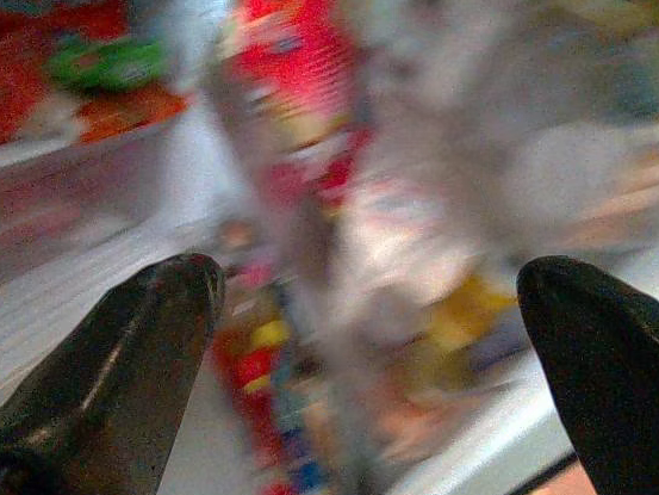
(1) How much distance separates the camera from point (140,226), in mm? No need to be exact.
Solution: 972 mm
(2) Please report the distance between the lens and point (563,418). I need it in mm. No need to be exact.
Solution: 86 mm
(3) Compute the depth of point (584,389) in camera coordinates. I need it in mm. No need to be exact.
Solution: 84 mm
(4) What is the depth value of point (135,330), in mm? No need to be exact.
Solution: 68 mm
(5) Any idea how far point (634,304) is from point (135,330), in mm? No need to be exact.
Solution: 73 mm
